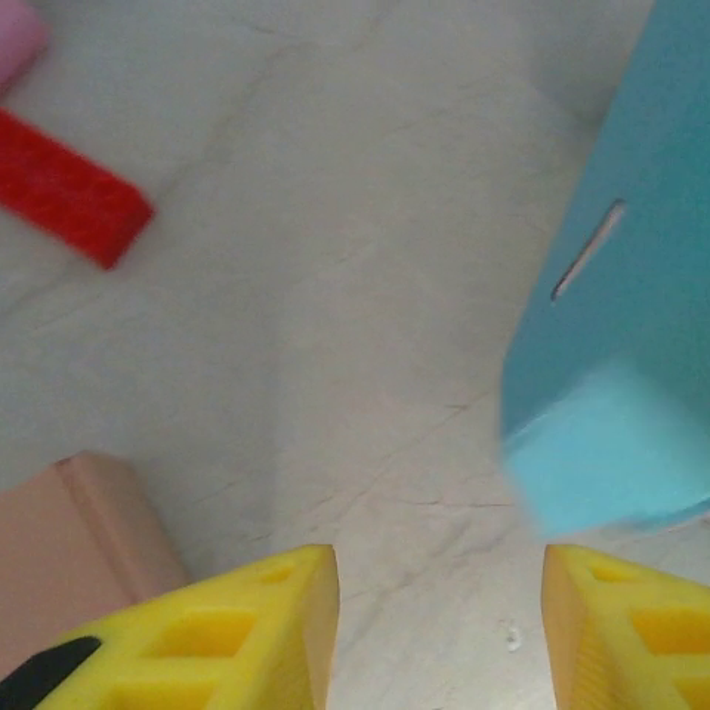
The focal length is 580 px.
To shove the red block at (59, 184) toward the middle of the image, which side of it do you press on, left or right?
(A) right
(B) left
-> B
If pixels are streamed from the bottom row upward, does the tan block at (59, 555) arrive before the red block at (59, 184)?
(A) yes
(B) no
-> A
